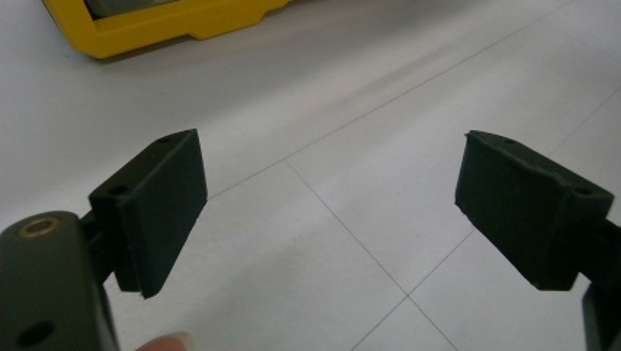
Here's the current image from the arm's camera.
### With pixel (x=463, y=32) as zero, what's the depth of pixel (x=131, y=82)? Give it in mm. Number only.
-80

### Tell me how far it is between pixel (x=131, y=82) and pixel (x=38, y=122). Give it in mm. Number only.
53

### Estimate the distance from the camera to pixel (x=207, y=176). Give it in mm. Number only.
165

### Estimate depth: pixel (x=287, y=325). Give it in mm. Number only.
127

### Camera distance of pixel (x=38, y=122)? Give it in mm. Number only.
173

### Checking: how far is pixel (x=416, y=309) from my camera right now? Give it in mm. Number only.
136

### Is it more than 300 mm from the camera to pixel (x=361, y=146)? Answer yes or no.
no

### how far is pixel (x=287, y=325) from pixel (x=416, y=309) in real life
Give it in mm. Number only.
56

